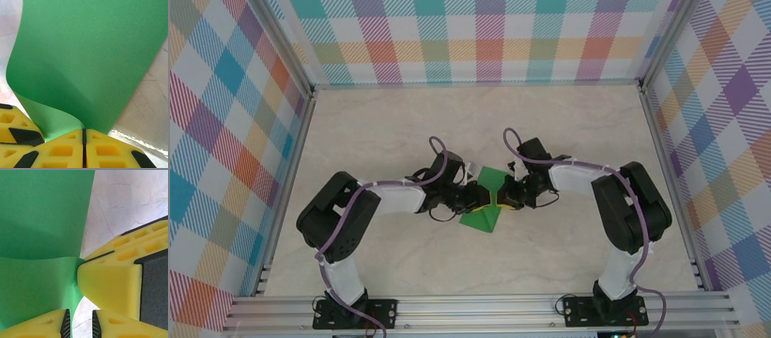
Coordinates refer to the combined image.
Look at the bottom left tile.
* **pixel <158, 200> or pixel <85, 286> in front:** Pixel <85, 286>.
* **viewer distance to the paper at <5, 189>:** 3.6 inches.
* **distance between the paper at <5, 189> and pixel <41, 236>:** 1.2 inches.
